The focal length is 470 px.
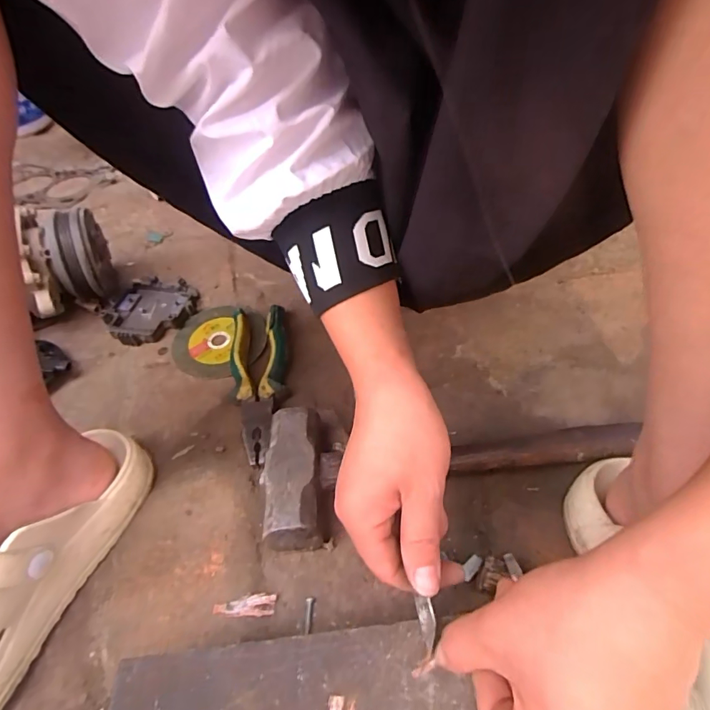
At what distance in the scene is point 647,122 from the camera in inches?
7.08

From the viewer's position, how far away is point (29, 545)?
0.30 m

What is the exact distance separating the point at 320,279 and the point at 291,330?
24.0cm

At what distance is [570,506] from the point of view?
340 millimetres

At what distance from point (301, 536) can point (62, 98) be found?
313 mm

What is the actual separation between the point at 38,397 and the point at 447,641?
288 millimetres

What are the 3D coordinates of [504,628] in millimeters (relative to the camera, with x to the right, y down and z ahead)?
(63, 116, 199)

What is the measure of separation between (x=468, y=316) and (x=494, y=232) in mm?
271

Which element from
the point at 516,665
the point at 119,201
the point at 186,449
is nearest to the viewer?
the point at 516,665

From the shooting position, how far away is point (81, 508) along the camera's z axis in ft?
1.11

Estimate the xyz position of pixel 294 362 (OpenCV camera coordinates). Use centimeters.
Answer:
(-6.3, 0.7, 48.5)

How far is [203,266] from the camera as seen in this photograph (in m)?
0.60

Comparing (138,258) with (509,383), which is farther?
(138,258)

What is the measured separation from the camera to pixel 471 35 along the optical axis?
0.19 m

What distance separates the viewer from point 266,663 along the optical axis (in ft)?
0.82

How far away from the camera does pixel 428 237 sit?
0.27m

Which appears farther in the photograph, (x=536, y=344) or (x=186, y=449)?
(x=536, y=344)

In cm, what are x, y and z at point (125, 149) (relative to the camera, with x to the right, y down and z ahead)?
(-14.9, -13.4, 30.6)

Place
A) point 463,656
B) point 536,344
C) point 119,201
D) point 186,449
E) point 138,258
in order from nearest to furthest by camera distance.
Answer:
point 463,656 < point 186,449 < point 536,344 < point 138,258 < point 119,201

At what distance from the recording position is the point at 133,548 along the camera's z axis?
1.185 feet

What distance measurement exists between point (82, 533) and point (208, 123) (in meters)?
0.29

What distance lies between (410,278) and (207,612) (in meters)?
0.27

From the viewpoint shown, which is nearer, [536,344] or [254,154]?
[254,154]
